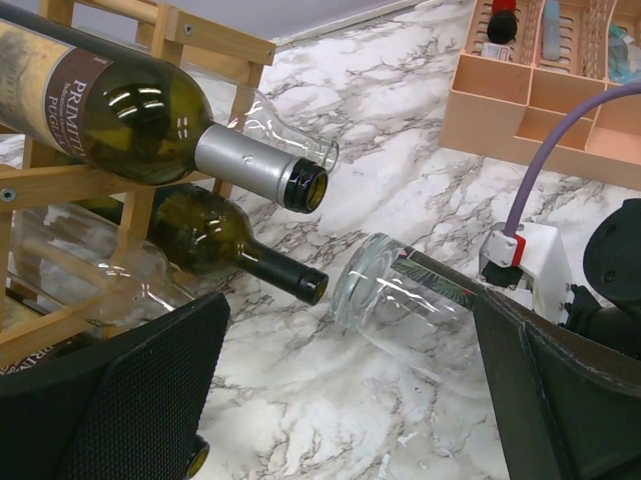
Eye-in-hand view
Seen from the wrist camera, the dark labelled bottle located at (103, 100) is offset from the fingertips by 131 mm to the left.
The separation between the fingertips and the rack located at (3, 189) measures 202 mm.
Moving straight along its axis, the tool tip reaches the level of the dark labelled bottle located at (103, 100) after 121 mm.
